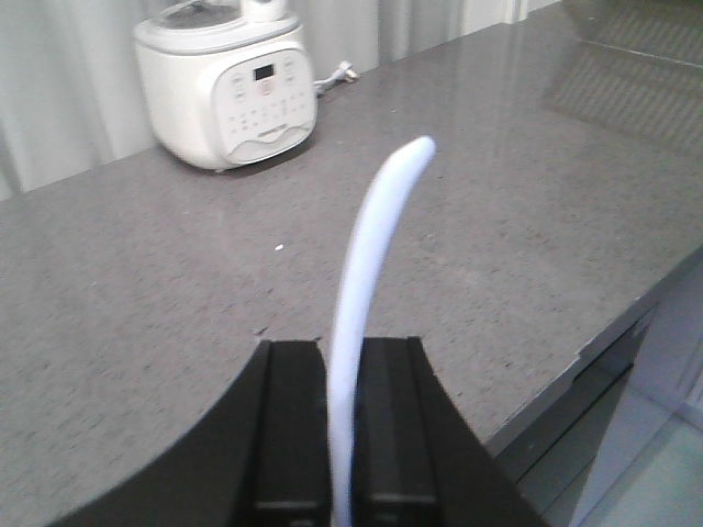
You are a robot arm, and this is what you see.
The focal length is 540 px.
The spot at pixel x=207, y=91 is thirteen centimetres above the counter.
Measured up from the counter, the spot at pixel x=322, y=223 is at zero centimetres.
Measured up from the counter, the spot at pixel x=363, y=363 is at twenty-eight centimetres.
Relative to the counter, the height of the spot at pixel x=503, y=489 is thirty centimetres.
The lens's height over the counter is thirty-seven centimetres.
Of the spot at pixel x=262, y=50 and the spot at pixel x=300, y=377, the spot at pixel x=262, y=50 is lower.
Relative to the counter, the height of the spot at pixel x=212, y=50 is seventeen centimetres.
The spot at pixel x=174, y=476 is thirty centimetres above the counter.
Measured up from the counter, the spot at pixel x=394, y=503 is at twenty-nine centimetres.
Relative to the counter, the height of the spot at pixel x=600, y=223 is zero centimetres.
